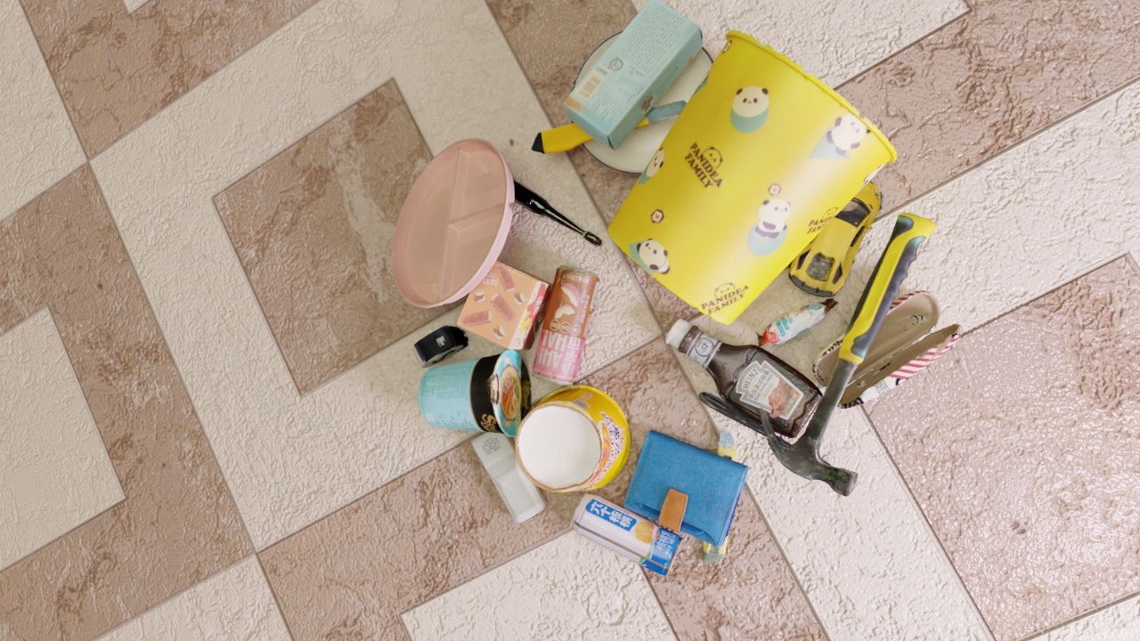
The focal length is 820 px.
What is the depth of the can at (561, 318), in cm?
104.4
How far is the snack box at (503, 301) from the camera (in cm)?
104.6
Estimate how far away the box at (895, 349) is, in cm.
94.3
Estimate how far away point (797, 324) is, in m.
0.968
